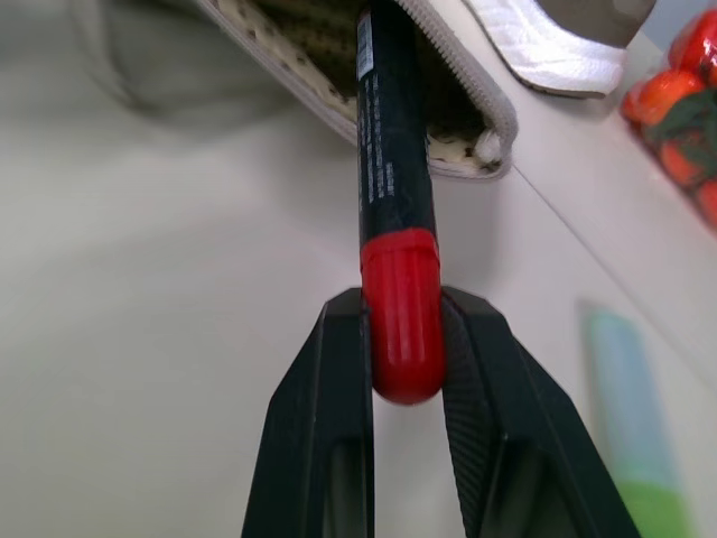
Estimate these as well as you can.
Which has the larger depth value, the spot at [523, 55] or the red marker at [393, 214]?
The spot at [523, 55] is the farther one.
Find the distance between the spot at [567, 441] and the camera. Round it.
I'd say 2 in.
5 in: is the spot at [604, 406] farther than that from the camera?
Yep
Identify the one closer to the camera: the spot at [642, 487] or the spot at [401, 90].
The spot at [401, 90] is in front.
